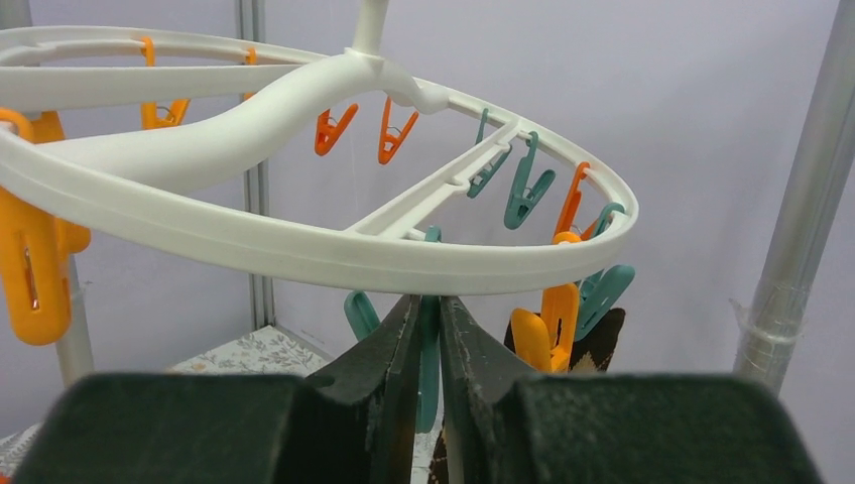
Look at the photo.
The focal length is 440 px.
Could you tell me how far to the left or right the pole near 773,320 is from the fingers? (in millimeters) Use a full sentence.

Compared with the fingertips, the pole near 773,320 sits off to the side by 171 mm right.

What's the z-distance of the pole near 773,320 from the camera? (in millimeters) Use a full sentence.

The camera sees the pole near 773,320 at a depth of 215 mm.

